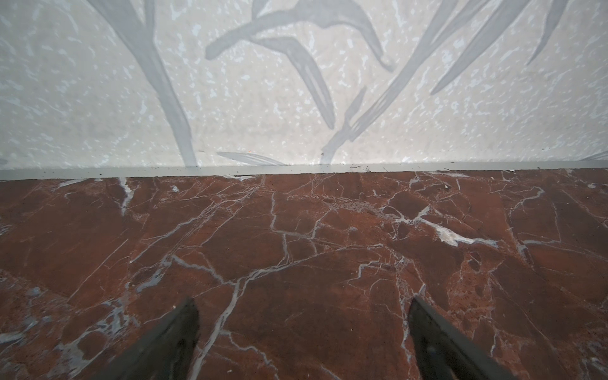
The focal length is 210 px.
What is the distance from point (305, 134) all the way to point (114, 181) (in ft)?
0.83

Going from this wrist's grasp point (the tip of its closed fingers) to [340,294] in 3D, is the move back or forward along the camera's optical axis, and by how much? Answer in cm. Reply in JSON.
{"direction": "forward", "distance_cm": 10.1}

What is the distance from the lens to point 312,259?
21.6cm

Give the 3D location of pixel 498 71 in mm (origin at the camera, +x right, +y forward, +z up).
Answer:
(248, 270, 139)

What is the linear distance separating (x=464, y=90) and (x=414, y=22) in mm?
117

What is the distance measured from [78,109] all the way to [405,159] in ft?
1.48

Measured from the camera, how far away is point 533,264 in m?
0.22

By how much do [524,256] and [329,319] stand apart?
22.4 centimetres

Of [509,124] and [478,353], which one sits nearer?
[478,353]

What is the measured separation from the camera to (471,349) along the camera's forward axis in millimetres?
64

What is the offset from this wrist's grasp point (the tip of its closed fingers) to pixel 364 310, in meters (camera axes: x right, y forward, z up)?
(0.054, 0.093, -0.048)

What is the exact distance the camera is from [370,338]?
0.17 m

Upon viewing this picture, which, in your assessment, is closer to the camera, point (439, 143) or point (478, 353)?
point (478, 353)

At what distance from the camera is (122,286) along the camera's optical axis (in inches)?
7.51

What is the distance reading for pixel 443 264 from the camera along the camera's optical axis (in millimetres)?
218

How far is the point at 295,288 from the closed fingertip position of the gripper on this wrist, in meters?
0.11

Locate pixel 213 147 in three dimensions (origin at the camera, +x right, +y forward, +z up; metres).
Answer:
(-0.129, 0.308, 0.056)

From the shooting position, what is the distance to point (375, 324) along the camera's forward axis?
0.591 feet

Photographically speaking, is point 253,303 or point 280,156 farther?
point 280,156

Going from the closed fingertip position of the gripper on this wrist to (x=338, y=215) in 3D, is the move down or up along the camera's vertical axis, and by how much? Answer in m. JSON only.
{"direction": "up", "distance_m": 0.021}

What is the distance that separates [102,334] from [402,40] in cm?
38.2

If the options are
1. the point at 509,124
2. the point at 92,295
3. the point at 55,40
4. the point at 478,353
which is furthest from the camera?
the point at 509,124

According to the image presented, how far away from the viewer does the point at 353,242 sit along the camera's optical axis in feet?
0.76

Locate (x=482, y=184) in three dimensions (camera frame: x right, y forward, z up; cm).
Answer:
(25.2, 30.0, 0.6)

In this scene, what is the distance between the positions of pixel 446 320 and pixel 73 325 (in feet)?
0.85

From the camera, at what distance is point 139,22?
8.18 inches

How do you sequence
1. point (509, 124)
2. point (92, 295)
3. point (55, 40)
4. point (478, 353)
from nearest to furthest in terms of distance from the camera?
1. point (478, 353)
2. point (92, 295)
3. point (55, 40)
4. point (509, 124)
